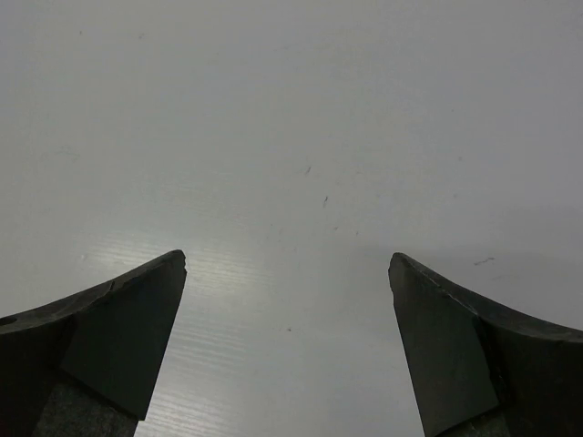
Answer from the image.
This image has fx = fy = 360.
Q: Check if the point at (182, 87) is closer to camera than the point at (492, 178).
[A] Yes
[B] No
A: B
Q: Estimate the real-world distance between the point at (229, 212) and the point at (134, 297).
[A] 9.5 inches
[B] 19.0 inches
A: A
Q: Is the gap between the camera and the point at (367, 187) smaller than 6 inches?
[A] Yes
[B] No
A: B
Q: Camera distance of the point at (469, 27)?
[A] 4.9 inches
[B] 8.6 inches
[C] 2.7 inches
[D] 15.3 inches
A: D
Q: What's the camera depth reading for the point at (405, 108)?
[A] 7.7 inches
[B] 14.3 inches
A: B
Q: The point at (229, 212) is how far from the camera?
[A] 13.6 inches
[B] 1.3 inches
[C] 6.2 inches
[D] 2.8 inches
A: A
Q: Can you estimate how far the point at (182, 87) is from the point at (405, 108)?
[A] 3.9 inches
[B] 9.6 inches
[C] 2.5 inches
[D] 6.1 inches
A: B
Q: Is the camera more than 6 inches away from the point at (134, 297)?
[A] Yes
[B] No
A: B
